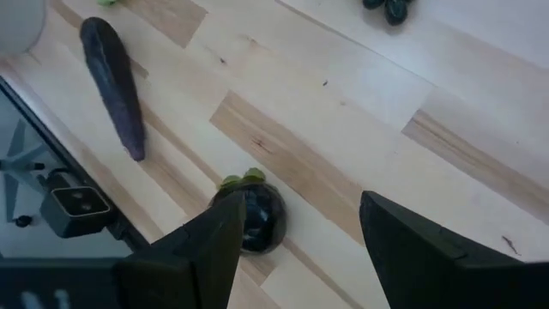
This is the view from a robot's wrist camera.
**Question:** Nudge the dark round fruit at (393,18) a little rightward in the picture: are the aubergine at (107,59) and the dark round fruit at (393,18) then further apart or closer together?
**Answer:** further apart

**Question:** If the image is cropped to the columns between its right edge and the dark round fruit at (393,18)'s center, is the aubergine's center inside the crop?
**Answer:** no

